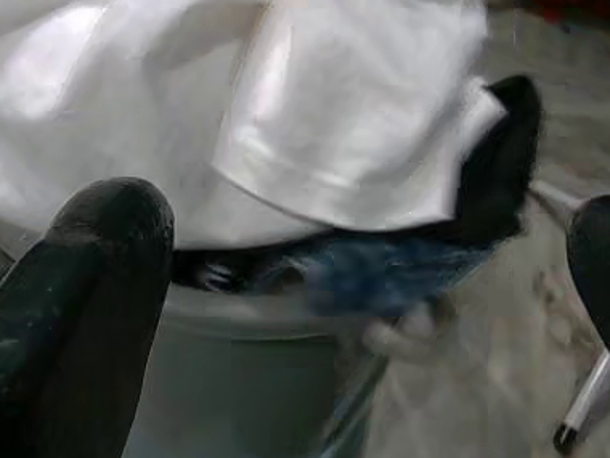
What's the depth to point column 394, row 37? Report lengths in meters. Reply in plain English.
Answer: Looks like 0.285 meters.
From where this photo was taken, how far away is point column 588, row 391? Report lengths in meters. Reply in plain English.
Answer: It's about 0.963 meters away.
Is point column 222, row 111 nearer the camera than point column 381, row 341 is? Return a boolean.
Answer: True
